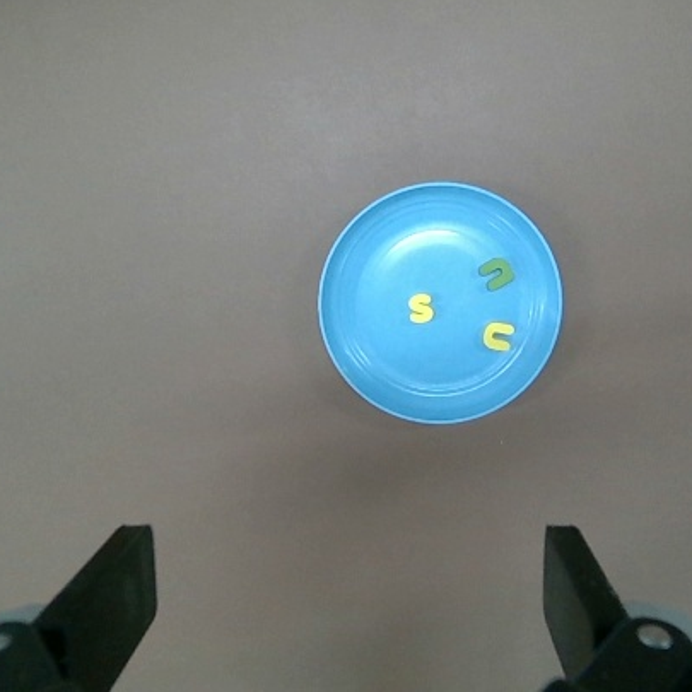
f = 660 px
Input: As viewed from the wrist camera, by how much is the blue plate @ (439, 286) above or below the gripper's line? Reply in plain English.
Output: Target offset 0.031m up.
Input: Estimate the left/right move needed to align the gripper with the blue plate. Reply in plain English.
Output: Around 0.048m right.
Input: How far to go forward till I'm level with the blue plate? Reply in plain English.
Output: 0.391m along the approach axis.
